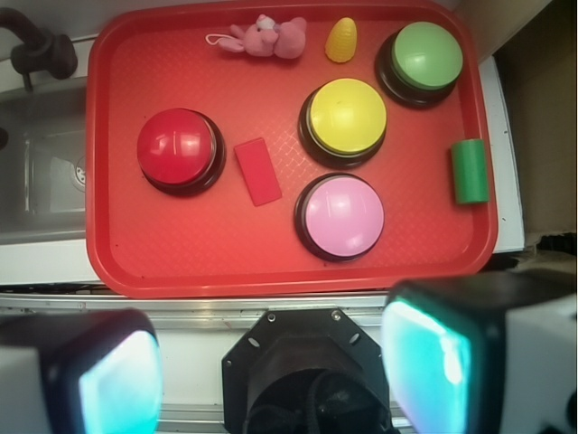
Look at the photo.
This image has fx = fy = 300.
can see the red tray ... Yep
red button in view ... Yep
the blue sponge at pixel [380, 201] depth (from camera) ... Not visible
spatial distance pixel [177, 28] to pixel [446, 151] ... 32cm
